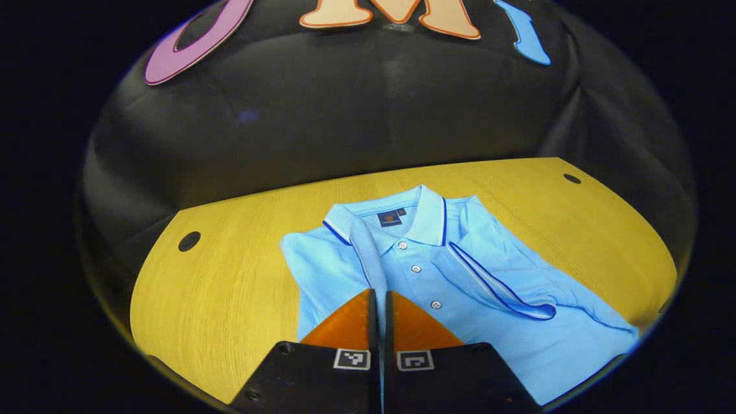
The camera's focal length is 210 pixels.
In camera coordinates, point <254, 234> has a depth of 10.5 inches.
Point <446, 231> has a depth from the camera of 9.2 inches.
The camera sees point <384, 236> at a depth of 9.2 inches.
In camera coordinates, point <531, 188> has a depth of 11.8 inches.
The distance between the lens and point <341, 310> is 4.4 inches.
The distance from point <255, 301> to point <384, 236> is 6.5 inches.
